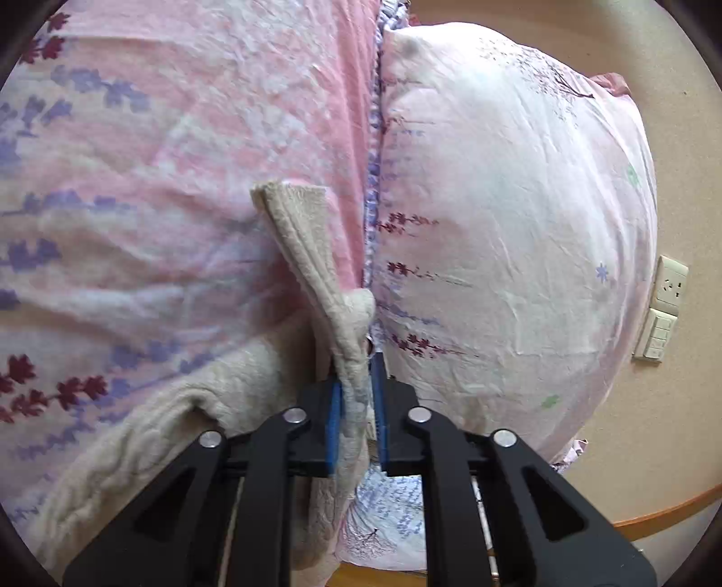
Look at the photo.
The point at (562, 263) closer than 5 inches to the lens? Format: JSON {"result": false}
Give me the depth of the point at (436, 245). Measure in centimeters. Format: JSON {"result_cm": 19.3}
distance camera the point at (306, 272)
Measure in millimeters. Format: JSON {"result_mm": 89}
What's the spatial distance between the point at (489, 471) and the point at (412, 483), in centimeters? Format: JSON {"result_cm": 33.3}
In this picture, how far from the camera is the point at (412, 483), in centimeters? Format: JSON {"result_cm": 31.6}
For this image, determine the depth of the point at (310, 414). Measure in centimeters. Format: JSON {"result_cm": 8.2}
